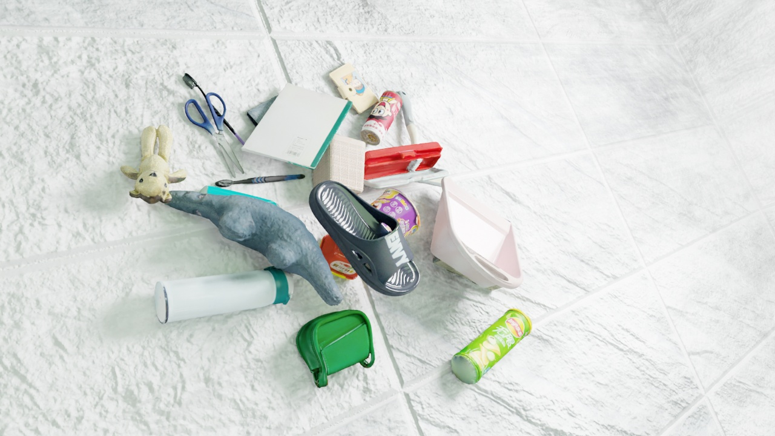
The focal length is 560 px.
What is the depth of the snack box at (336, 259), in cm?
107.5
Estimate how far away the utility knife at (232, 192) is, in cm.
103.1
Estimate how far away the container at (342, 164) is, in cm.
113.1
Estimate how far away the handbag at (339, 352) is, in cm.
100.7
